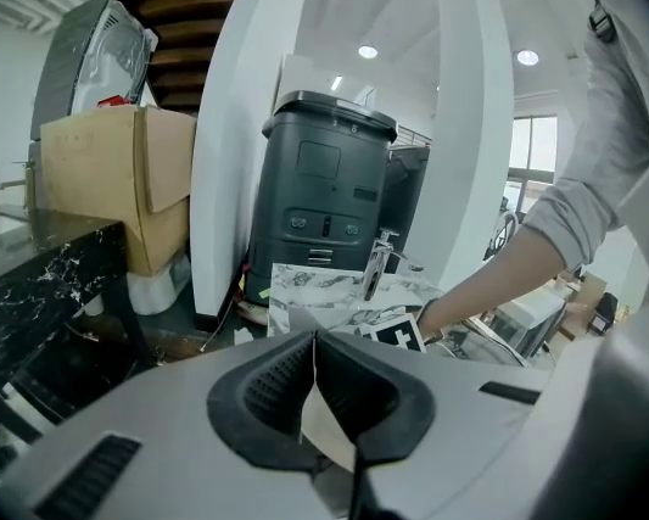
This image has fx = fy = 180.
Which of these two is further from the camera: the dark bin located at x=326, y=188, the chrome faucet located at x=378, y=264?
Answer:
dark bin
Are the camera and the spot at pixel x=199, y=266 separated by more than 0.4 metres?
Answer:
yes
